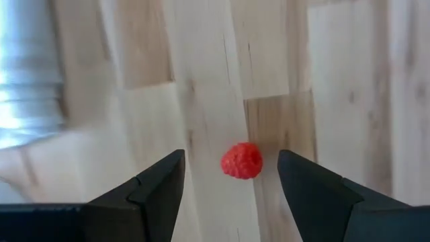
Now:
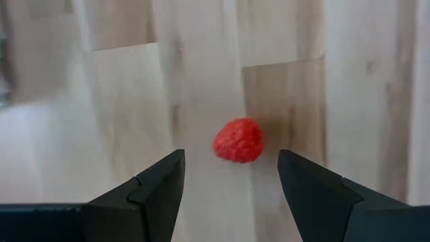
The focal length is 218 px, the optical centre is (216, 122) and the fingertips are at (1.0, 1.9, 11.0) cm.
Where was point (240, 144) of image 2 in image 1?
[241, 165]
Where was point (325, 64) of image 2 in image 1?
[313, 95]
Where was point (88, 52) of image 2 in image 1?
[121, 90]
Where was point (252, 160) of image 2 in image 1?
[253, 176]
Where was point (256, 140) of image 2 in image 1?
[255, 161]
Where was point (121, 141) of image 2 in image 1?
[147, 161]
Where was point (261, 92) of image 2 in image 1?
[260, 120]
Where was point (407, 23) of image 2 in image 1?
[382, 60]
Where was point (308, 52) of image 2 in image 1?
[298, 86]
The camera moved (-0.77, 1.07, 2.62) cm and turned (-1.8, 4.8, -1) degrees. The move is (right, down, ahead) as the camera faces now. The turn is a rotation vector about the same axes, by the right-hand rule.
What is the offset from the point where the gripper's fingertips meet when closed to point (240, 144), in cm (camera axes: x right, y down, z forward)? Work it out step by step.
Same point in image 1: (241, 165)
Lens distortion: small
Without the rotation = (241, 165) rotated by (1.8, -4.8, 1) degrees = (222, 158)
Parallax in x = 222 − 240 = -18 px
Pixels from centre = 222 − 216 = 6 px
Depth = (focal length × move right − pixels from centre × move ahead) / parallax = (218 × (-0.77) − 6 × 2.62) / (-18) = (-167.86 − 15.72) / (-18) = -183.58 / (-18) = 10.2 cm
Right of the camera = (x − centre x) × depth / focal length = (240 − 216) × 10.2 / 218 = 1.1 cm
Down from the camera = (y − centre y) × depth / focal length = (144 − 122) × 10.2 / 218 = 1.0 cm
Offset = (right, down, depth) − fingertips = (1.1, 1.0, 10.2) − (1.0, 1.9, 11.0) = (0.1, -0.9, -0.8) cm
Between the fingers? maybe
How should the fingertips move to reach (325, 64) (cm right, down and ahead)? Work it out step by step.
Same point in image 1: (313, 95)
Lens distortion: small
Without the rotation = (313, 95) rotated by (1.8, -4.8, 1) degrees = (293, 91)
Parallax in x = 293 − 325 = -32 px
Pixels from centre = 293 − 216 = 77 px
Depth = (focal length × move right − pixels from centre × move ahead) / parallax = (218 × (-0.77) − 77 × 2.62) / (-32) = (-167.86 − 201.74) / (-32) = -369.6 / (-32) = 11.6 cm
Right of the camera = (x − centre x) × depth / focal length = (325 − 216) × 11.6 / 218 = 5.8 cm
Down from the camera = (y − centre y) × depth / focal length = (64 − 122) × 11.6 / 218 = -3.1 cm
Offset = (right, down, depth) − fingertips = (5.8, -3.1, 11.6) − (1.0, 1.9, 11.0) = (4.8, -5.0, 0.6) cm
Between the fingers? no
